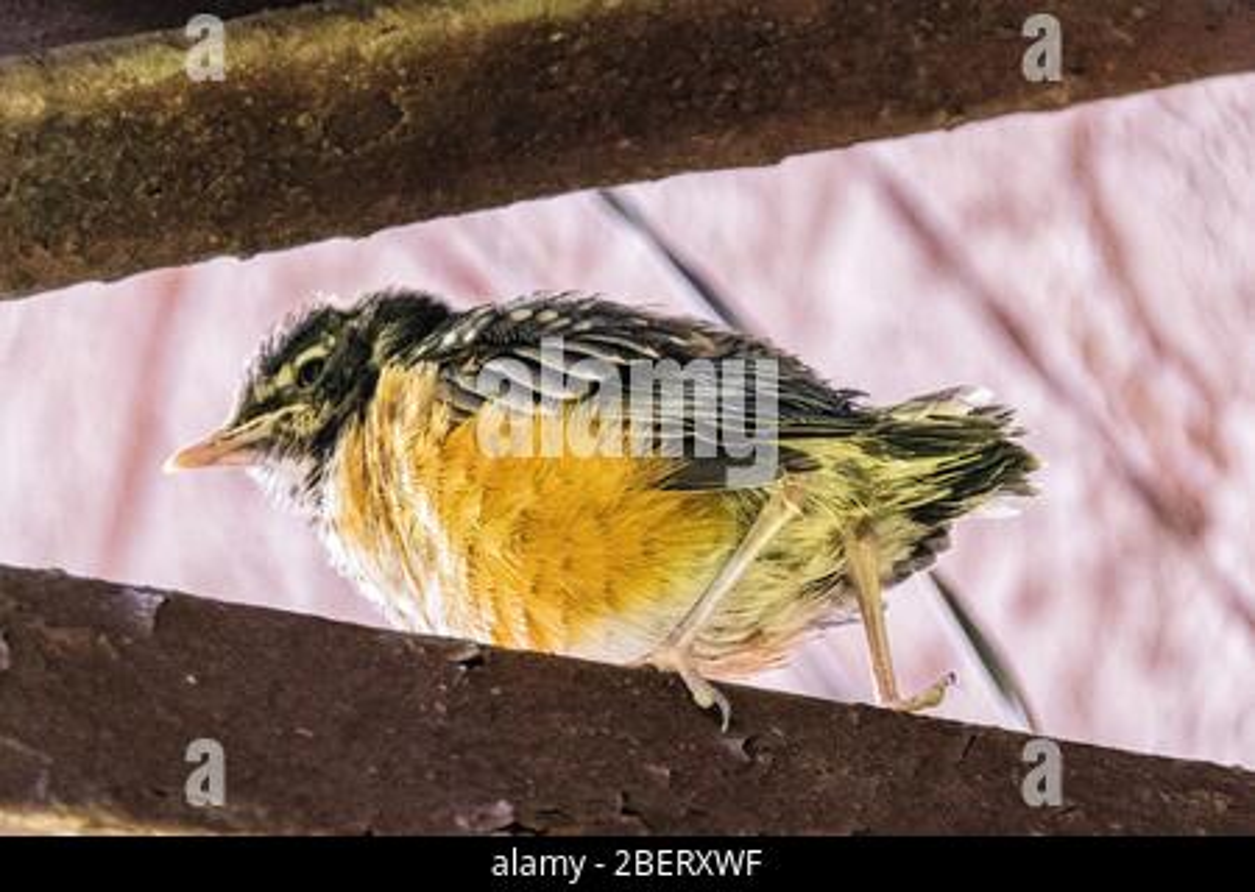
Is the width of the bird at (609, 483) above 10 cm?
no
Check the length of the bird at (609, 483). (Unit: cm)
15.0 cm
